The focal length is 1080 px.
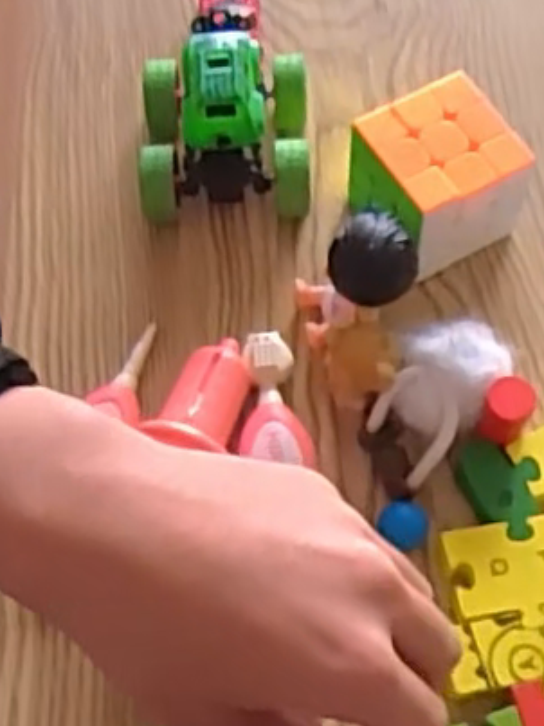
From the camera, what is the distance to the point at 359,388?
1.404 ft

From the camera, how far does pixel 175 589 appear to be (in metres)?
0.288

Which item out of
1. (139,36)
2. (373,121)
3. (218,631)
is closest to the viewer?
(218,631)

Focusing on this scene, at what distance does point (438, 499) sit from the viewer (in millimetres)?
433

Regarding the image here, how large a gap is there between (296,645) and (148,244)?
25.2 cm

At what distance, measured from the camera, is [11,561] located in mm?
291

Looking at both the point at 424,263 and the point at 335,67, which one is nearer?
the point at 424,263

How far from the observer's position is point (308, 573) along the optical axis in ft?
0.970

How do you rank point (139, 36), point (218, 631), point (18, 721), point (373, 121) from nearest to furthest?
point (218, 631), point (18, 721), point (373, 121), point (139, 36)

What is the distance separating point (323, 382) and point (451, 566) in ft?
0.311

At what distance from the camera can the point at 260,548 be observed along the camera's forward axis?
0.296m

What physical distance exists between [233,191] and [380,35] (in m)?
0.132

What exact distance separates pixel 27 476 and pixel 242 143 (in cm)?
21.4

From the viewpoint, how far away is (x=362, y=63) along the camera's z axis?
1.796 feet

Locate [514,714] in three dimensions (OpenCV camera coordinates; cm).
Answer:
(8.5, 12.4, 38.9)

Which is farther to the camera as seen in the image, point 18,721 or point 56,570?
point 18,721

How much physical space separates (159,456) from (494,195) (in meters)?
0.211

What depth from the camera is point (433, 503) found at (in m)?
0.432

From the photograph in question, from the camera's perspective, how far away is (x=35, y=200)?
51.4 cm

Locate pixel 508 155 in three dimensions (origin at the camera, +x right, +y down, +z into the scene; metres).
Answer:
(0.097, -0.085, 0.440)

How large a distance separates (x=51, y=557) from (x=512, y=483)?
20.5 cm

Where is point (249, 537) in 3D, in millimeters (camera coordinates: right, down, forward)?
(-6, 48, 297)

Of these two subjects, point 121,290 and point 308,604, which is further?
point 121,290
